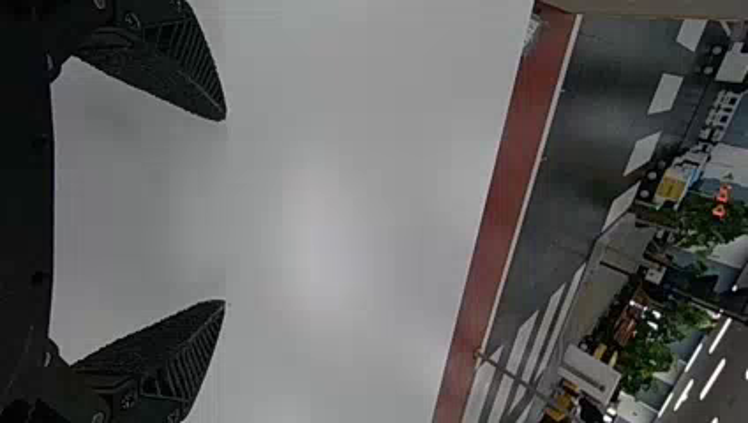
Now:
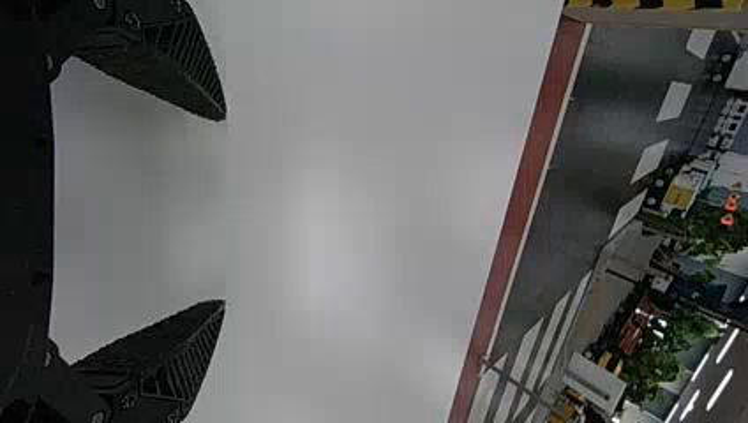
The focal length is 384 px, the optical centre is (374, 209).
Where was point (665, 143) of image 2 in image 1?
[658, 136]
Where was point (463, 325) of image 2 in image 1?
[446, 310]
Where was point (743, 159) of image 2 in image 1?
[734, 151]
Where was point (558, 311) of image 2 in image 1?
[553, 303]
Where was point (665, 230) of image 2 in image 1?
[658, 221]
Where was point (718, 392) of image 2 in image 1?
[711, 381]
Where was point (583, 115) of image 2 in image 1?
[575, 108]
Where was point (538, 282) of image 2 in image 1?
[533, 275]
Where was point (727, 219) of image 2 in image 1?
[719, 210]
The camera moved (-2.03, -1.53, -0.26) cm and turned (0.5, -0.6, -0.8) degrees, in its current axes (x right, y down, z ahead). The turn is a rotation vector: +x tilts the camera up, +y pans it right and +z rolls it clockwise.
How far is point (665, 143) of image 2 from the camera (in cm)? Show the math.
Same point in image 1: (658, 136)
Lens distortion: small
Without the rotation = (658, 136) rotated by (-0.5, 0.6, 0.8) degrees = (665, 143)
Parallax in x = 665 - 665 = 0 px, too small to triangulate
Depth: about 657.1 cm
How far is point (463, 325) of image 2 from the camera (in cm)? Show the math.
Same point in image 1: (446, 310)
Lens distortion: small
Without the rotation = (446, 310) rotated by (-0.5, 0.6, 0.8) degrees = (449, 315)
Parallax in x = 449 - 463 = -14 px
Pixels from centre = 449 - 374 = 75 px
Depth = (focal length * move right - pixels from centre * move ahead) / parallax = (384 * (-2.03) - 75 * (-0.26)) / (-14) = (-779.52 - (-19.5)) / (-14) = -760.02 / (-14) = 54.3 cm
